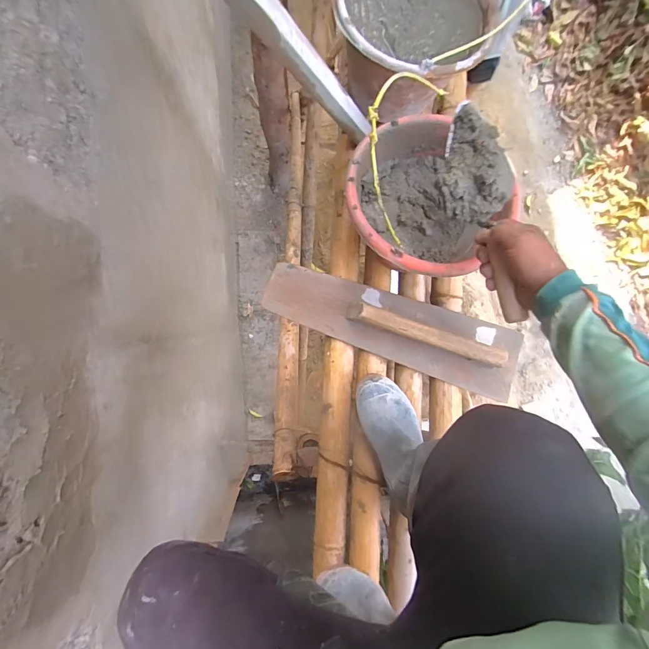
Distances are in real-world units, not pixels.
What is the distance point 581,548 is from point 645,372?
17.2 cm

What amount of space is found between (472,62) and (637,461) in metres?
0.67

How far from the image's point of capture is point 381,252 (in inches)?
24.01

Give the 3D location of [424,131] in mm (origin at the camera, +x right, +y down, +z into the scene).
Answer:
(178, -344, 656)

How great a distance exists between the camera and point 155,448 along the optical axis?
1.14 m

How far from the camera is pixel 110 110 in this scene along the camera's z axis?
3.091 feet

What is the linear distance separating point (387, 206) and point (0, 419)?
72.1 cm

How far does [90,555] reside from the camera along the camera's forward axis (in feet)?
2.49

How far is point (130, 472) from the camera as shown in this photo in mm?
963

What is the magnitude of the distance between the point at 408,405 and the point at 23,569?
27.17 inches

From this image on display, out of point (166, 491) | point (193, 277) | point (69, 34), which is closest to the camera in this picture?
point (69, 34)

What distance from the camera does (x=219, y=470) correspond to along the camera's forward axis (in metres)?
1.94

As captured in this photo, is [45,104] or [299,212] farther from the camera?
[299,212]

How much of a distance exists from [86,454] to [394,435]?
62.1 centimetres

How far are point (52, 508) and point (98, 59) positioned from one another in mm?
985

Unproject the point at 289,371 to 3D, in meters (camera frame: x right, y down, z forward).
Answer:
(-0.093, 0.127, 0.989)

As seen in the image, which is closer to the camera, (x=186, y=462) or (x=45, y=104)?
(x=45, y=104)

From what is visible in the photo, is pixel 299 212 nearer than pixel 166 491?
No

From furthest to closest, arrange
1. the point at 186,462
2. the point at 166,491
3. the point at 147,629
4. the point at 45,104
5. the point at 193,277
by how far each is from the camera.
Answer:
1. the point at 193,277
2. the point at 186,462
3. the point at 166,491
4. the point at 45,104
5. the point at 147,629

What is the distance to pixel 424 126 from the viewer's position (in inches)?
25.39

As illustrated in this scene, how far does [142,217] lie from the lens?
1137 mm

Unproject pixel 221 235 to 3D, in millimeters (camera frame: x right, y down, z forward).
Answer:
(-665, -573, 2366)

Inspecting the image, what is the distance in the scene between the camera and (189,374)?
4.890 feet
